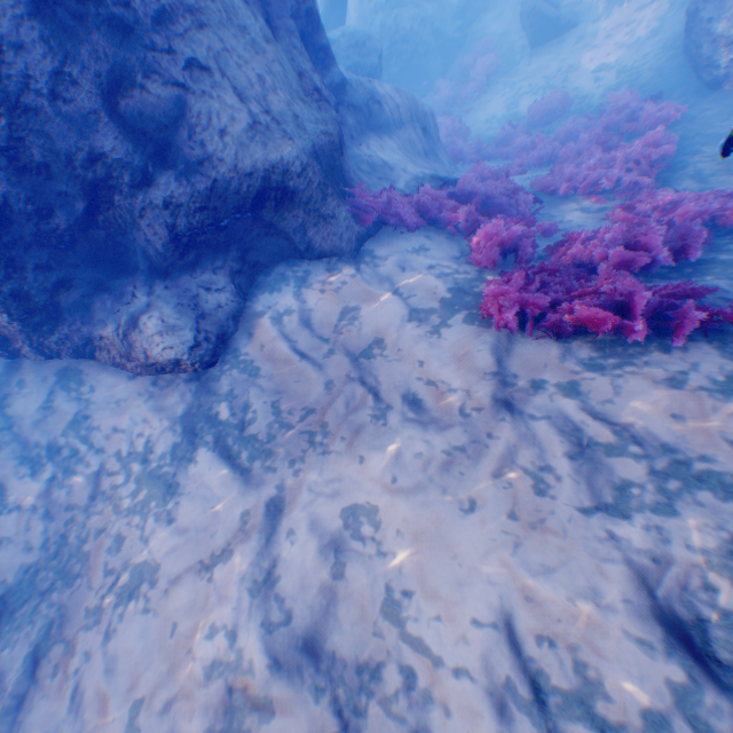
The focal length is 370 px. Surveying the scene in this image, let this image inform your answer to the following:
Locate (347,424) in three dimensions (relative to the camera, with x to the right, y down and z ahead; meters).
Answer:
(-0.22, 0.67, 4.25)

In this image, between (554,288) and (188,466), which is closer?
(554,288)

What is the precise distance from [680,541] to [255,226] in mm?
6373

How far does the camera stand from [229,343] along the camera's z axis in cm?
580

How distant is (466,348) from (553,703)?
10.3 feet

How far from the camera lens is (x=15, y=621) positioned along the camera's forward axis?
408 cm

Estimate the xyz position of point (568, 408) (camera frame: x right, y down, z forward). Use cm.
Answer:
(192, 40, 348)

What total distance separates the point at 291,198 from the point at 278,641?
558 centimetres

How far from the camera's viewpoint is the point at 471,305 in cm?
498

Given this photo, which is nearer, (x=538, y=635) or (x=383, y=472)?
(x=538, y=635)

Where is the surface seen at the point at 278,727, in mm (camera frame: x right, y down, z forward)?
(-639, 2636, 2674)

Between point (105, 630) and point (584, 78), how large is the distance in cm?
1793

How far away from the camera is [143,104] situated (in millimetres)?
4816

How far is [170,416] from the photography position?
210 inches

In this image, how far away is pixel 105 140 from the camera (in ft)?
15.3

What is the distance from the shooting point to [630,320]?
3729mm

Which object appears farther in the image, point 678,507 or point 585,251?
point 585,251

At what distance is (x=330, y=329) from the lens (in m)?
5.42

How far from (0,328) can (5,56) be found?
10.7 feet

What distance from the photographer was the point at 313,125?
18.1 feet

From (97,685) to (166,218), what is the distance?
17.6ft

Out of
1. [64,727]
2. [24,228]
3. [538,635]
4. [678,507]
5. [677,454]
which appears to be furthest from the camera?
[24,228]

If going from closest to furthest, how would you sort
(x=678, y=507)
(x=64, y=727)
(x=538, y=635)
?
(x=538, y=635), (x=678, y=507), (x=64, y=727)
